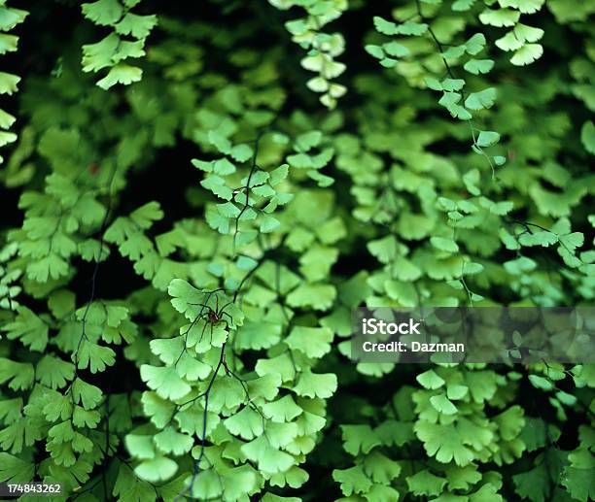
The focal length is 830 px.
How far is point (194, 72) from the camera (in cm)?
52.2
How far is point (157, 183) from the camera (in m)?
0.546
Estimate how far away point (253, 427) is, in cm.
38.2
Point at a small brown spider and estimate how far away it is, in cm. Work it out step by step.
Pixel: (213, 317)
Opposite edges: (198, 341), (228, 302)
Span in the image = sqrt((228 - 198)^2 + (341 - 302)^2) = 49 px
Actual span ≈ 2.3 cm
Depth = focal length * actual span / span in the image = 830 * 2.3 / 49 = 39.0 cm
